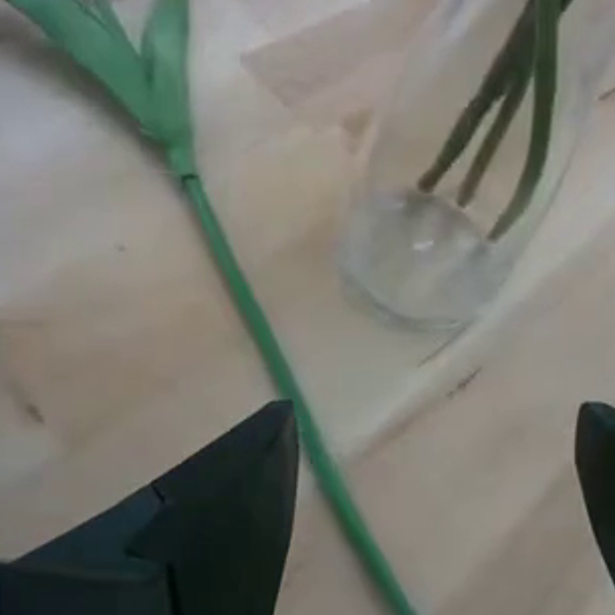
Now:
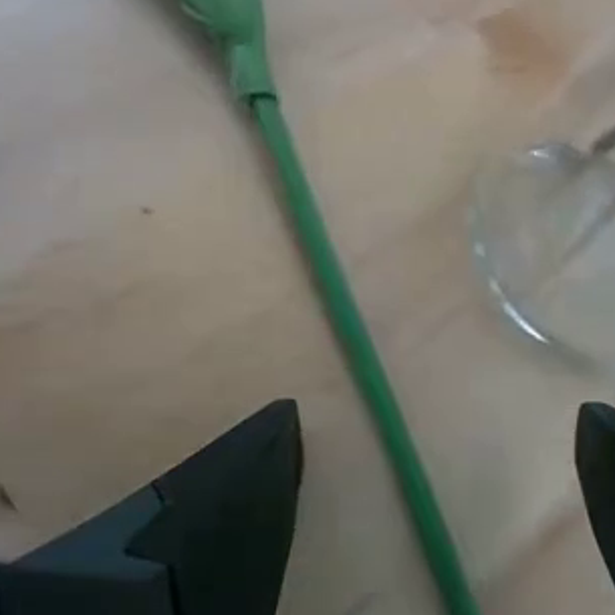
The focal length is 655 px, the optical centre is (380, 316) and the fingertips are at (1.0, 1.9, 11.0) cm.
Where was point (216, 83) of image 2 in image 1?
[161, 170]
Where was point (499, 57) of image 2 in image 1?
[355, 140]
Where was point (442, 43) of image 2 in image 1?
[314, 135]
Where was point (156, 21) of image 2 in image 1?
[123, 137]
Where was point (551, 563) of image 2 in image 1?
[399, 446]
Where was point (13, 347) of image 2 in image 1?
[42, 332]
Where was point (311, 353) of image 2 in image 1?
[226, 329]
